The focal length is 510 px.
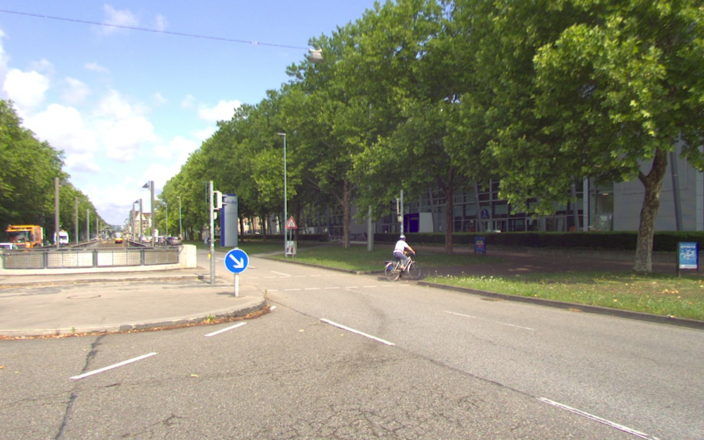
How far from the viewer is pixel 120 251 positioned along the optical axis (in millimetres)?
19224

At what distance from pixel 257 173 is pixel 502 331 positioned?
150 ft

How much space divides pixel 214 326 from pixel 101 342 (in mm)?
2054

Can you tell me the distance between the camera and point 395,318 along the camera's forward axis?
1211 cm

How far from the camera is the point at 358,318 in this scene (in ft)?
39.7

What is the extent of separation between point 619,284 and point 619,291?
250 cm

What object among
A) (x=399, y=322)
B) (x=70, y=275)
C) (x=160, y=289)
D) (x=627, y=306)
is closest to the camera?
(x=399, y=322)

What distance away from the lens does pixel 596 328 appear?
11.1 m

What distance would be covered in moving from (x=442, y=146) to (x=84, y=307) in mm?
17326

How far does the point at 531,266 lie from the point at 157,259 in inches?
739

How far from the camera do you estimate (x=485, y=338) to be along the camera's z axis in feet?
31.8

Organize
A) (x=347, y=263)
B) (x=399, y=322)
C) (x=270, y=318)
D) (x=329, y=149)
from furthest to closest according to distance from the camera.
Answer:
(x=329, y=149), (x=347, y=263), (x=399, y=322), (x=270, y=318)

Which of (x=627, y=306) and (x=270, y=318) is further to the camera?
(x=627, y=306)

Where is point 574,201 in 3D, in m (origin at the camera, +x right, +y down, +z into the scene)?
(6.79, -0.53, 15.47)

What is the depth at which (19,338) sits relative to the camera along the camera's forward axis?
27.6ft

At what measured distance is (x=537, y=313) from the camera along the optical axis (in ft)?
44.4

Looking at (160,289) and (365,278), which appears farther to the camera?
(365,278)

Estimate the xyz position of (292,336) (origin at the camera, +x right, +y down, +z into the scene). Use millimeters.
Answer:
(-1103, 2097, 9349)

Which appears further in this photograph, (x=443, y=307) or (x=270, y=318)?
(x=443, y=307)

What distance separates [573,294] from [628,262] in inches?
534

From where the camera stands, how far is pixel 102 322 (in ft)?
31.9

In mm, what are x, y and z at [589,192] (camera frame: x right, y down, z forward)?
(7321, -811, 15596)

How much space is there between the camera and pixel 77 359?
7.29 m
